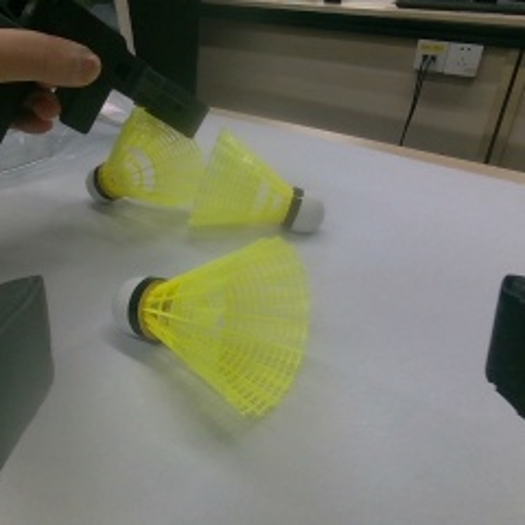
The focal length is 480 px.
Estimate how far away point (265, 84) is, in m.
1.68
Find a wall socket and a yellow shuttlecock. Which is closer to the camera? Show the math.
Wall socket: pixel (458, 57), depth ≈ 132.0 cm
Yellow shuttlecock: pixel (246, 311), depth ≈ 19.7 cm
Compare the depths: 19.7 < 132.0
Closer to the camera: yellow shuttlecock
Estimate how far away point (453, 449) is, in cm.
16.6
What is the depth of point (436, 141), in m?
1.46
